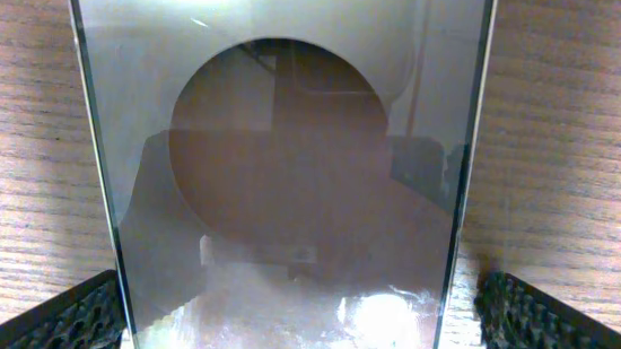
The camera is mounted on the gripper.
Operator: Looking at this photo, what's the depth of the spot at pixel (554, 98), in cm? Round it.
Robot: 8 cm
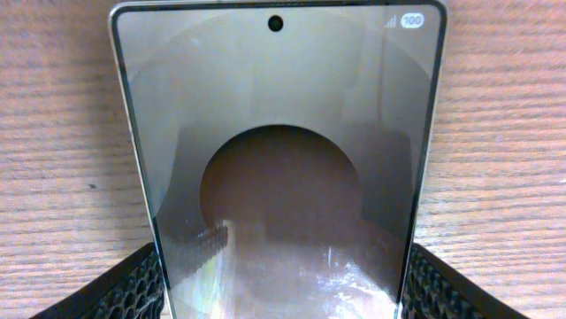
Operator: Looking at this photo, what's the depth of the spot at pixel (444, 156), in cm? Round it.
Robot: 9 cm
